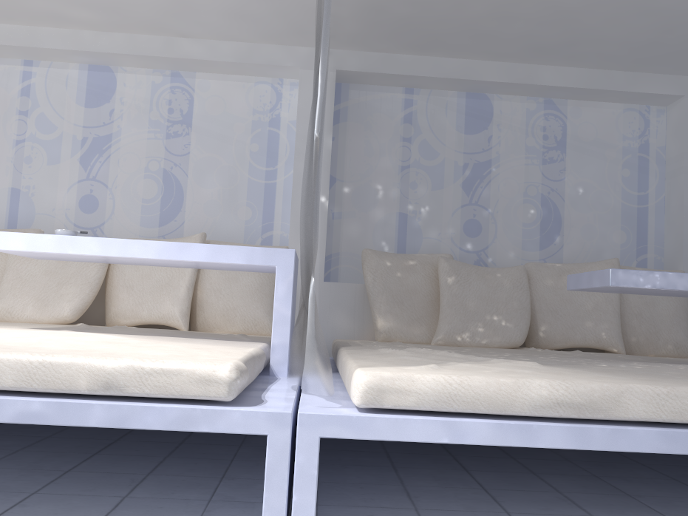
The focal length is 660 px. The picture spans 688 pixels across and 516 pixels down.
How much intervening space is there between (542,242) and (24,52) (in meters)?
3.13

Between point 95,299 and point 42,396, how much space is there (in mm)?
2070

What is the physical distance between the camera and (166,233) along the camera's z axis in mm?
3735

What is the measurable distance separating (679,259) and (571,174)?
2.51ft

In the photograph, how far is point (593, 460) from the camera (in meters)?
2.63

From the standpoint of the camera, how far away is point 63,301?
3.20 metres

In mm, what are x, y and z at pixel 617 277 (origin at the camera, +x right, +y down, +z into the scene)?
(996, 71, 2377)

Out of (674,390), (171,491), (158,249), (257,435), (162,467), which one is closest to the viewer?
(674,390)

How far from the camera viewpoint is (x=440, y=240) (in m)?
3.80

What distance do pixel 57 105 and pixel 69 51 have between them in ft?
1.08

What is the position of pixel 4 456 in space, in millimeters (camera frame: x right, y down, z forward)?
(-1119, 655, 2171)

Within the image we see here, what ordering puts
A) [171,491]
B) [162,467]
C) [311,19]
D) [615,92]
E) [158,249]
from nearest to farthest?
[171,491]
[162,467]
[158,249]
[311,19]
[615,92]

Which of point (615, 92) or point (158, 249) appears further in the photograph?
point (615, 92)

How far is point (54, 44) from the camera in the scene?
3.60m

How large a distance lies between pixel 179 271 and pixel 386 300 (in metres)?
1.08

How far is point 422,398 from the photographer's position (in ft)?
4.99

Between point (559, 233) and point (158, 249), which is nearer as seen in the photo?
point (158, 249)

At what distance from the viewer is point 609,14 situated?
3069 millimetres

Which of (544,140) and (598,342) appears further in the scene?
(544,140)

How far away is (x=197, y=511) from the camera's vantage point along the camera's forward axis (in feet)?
5.55

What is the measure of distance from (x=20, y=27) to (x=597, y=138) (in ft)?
10.9

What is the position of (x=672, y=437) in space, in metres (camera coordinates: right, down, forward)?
(0.77, 0.42, 1.53)

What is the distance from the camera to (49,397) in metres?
1.51
